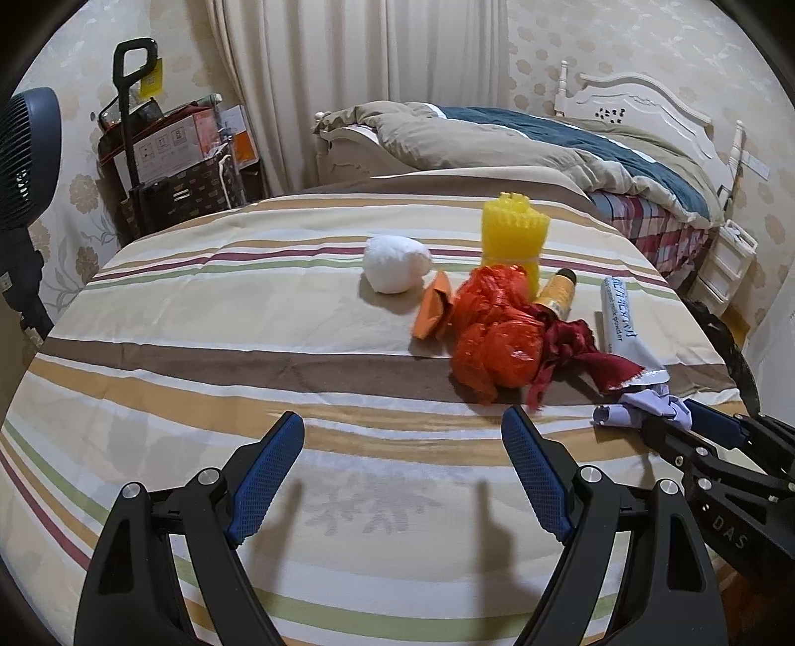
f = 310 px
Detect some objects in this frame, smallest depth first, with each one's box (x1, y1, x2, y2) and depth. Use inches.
1. bed: [0, 167, 744, 646], 4.6 in
2. dark red cloth: [451, 266, 643, 409], 5.5 in
3. red plastic bag: [451, 266, 545, 403], 5.5 in
4. white tube: [601, 277, 670, 388], 6.1 in
5. orange paper piece: [412, 271, 453, 339], 6.8 in
6. orange bottle: [534, 268, 577, 321], 7.2 in
7. yellow sponge: [481, 193, 550, 300], 7.3 in
8. white ball: [363, 235, 432, 294], 7.8 in

